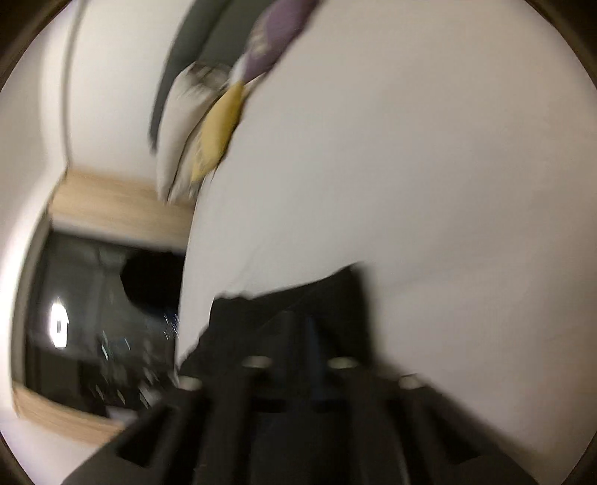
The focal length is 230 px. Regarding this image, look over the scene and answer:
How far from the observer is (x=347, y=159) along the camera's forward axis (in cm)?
15.7

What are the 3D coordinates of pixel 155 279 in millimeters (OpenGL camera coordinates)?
(-1198, -173, -1662)

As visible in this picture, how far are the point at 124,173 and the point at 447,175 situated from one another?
2.97m

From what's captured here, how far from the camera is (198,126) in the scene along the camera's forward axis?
3.533 feet

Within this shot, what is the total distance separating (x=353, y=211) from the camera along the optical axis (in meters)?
0.14

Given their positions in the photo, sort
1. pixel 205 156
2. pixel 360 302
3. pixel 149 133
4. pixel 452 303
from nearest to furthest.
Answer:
1. pixel 452 303
2. pixel 360 302
3. pixel 205 156
4. pixel 149 133

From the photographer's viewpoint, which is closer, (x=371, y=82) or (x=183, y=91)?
(x=371, y=82)

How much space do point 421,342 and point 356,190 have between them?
0.10 meters

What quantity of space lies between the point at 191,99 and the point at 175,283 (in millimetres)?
1419

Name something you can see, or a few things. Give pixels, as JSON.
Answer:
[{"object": "pants", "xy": [321, 294]}, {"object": "dark window", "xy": [105, 317]}]

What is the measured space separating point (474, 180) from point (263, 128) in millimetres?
415

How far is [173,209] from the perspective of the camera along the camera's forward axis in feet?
7.11

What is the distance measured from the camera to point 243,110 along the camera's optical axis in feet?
2.29

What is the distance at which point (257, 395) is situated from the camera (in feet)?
0.22

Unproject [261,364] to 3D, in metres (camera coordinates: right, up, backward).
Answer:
(-0.014, -0.041, -0.082)

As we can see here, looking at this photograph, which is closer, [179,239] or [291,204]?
[291,204]

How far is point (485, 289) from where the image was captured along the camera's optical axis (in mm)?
66

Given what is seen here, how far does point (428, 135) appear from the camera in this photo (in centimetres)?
9.9
